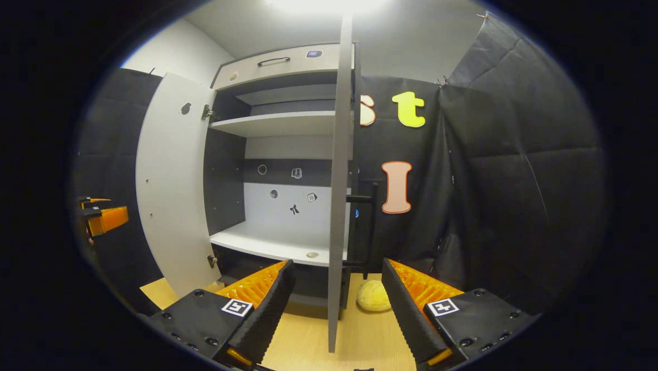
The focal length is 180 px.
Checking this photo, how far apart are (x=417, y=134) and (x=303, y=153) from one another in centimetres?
57.3

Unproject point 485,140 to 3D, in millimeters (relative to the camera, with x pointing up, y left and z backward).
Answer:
(174, -518, -408)

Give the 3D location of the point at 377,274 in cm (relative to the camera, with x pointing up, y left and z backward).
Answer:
(-54.2, -25.3, -82.5)

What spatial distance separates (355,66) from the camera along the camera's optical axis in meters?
0.338

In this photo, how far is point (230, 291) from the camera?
0.081 m

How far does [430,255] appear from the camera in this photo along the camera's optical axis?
2.629 feet

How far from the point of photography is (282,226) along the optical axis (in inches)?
27.03

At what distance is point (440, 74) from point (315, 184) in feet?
3.479

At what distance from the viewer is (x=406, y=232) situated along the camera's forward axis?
0.829m

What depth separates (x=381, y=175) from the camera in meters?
0.825

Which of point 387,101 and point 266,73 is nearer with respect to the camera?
point 266,73

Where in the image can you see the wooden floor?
[305, 340]

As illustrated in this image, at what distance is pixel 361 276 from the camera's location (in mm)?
798

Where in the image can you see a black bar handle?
[372, 222]

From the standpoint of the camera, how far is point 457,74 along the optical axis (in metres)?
0.495

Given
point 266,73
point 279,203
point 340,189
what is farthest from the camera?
point 279,203

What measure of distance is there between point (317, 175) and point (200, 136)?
0.459m

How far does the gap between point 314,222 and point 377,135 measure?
54.4 cm

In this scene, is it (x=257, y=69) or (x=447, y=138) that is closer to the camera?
(x=257, y=69)
